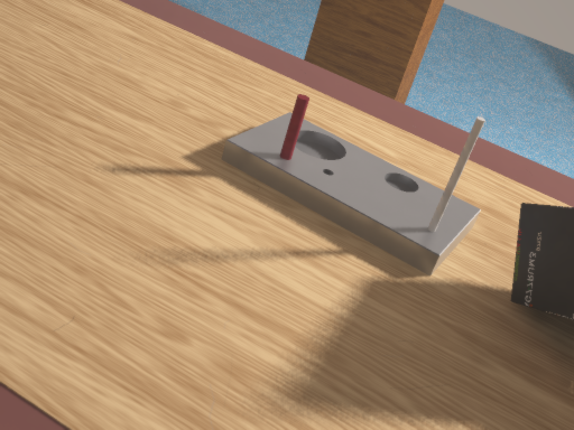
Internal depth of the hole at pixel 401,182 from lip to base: 0.5 centimeters
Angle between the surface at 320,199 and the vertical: 0 degrees
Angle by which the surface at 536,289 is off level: 90 degrees
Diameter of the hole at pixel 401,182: 2.0 centimeters
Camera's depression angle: 31 degrees
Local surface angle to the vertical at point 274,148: 89 degrees
